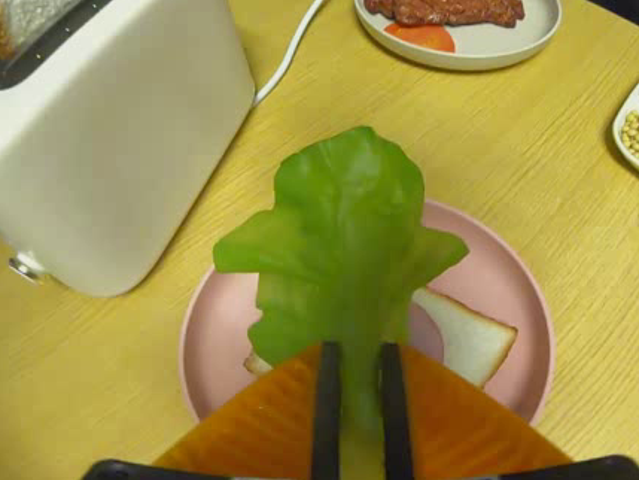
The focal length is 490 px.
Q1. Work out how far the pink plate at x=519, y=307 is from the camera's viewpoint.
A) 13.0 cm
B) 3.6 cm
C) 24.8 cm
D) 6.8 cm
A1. C

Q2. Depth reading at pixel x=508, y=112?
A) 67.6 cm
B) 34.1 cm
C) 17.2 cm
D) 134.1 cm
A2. B

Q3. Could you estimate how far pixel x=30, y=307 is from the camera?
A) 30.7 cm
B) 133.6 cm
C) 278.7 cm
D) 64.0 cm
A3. A

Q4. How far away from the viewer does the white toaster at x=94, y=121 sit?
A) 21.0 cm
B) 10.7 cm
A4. A

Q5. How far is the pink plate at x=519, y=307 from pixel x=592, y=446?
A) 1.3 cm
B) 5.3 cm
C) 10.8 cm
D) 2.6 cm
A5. C

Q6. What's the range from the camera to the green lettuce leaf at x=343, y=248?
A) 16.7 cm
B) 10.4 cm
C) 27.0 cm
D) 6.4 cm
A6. A

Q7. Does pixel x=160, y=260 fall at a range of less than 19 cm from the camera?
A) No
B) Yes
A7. A

